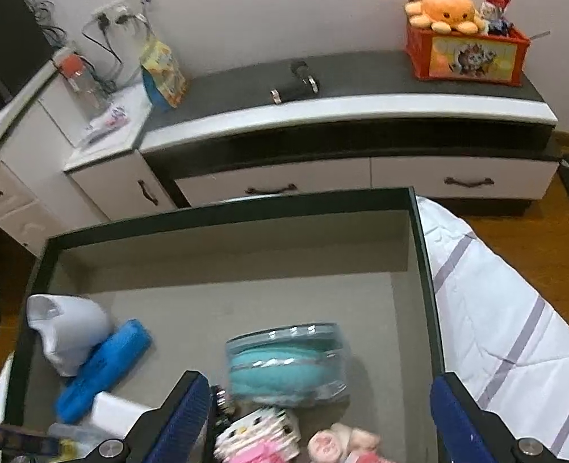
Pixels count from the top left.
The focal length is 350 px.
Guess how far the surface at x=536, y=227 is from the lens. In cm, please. Around 95.2 cm.
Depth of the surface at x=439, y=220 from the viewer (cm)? Around 24.2 cm.
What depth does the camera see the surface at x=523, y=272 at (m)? Around 0.878 m.
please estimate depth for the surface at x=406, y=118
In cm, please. Around 79.9 cm.
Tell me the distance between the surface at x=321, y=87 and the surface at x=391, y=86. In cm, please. Around 18.9 cm.
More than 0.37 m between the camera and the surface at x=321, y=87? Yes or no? Yes.
